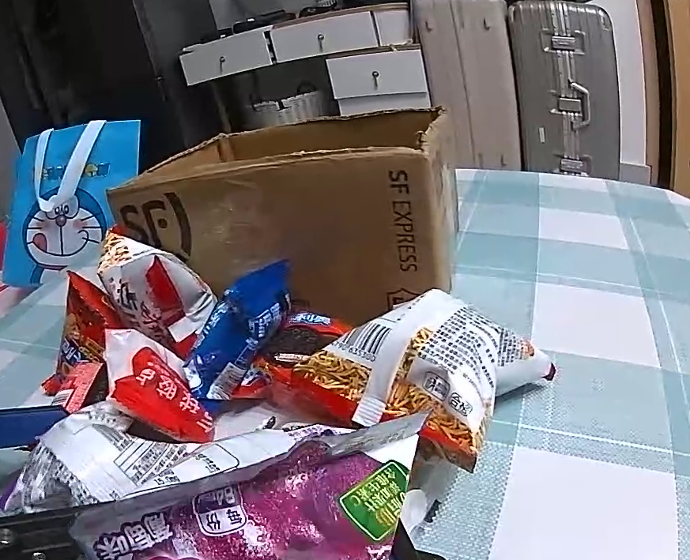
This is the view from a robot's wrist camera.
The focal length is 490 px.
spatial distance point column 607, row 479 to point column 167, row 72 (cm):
220.4
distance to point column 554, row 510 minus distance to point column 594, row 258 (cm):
-17.4
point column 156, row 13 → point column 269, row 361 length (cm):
217.1
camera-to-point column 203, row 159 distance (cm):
38.2
